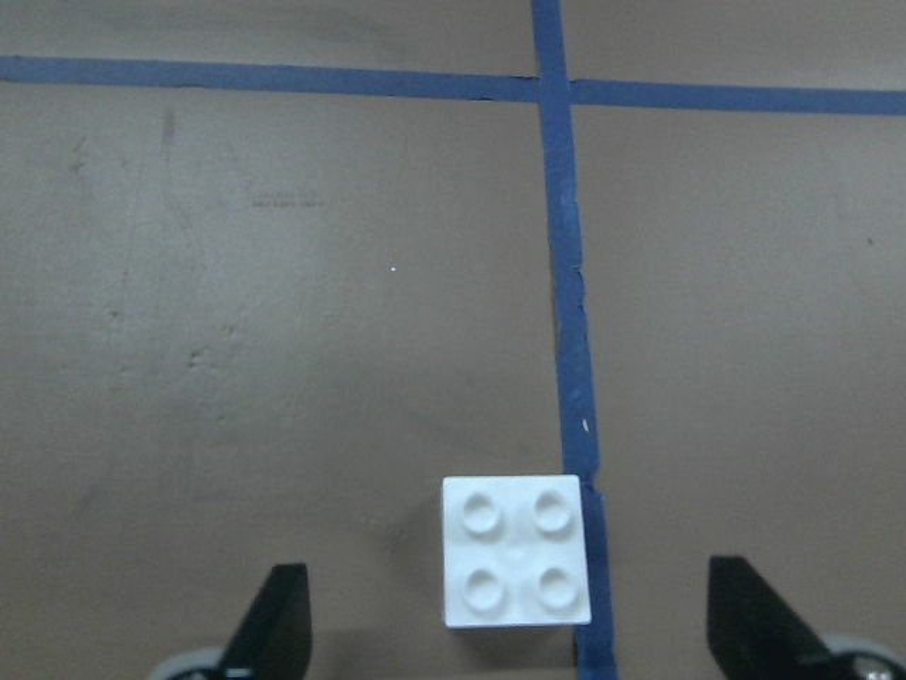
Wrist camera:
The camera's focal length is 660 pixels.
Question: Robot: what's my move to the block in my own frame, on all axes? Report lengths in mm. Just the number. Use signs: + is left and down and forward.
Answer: [-2, -15, -9]

